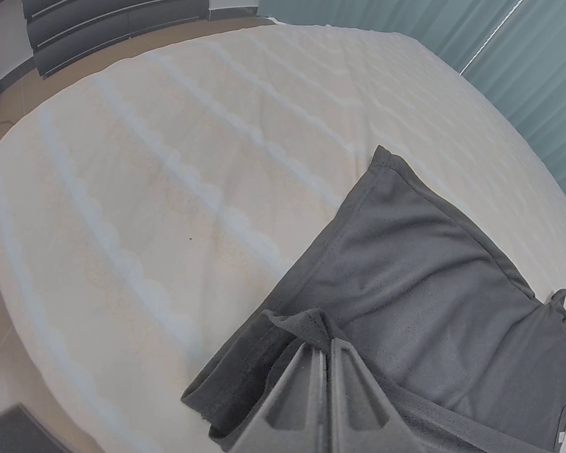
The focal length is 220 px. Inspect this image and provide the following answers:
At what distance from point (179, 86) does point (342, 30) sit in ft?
1.712

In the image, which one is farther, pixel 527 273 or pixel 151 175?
pixel 527 273

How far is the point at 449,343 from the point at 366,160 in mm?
201

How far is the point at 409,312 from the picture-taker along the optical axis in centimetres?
14.7

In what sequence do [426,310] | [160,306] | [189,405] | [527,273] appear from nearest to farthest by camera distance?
1. [189,405]
2. [160,306]
3. [426,310]
4. [527,273]

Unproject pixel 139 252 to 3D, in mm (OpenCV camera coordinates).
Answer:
(-100, 17, 142)

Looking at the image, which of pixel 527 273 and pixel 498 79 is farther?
pixel 498 79

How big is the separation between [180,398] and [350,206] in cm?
18.1

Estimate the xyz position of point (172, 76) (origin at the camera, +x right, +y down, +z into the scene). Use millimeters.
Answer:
(-139, -176, 226)

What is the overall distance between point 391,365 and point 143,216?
0.207 metres

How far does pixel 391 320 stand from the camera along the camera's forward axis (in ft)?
0.466

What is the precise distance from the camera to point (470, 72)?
0.823 metres

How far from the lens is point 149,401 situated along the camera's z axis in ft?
0.336

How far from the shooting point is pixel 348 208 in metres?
0.178

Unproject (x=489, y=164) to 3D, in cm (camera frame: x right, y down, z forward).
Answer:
(41.6, -13.4, 32.0)

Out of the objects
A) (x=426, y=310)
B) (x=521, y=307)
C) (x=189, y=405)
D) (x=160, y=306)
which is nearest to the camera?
(x=189, y=405)

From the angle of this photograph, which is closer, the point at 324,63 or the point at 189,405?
the point at 189,405

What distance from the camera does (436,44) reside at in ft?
2.880

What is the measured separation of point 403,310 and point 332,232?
0.274ft

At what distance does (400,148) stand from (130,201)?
0.296m

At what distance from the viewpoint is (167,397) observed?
106 mm

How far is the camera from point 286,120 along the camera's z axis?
23.2 cm

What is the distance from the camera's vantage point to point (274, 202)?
180 mm
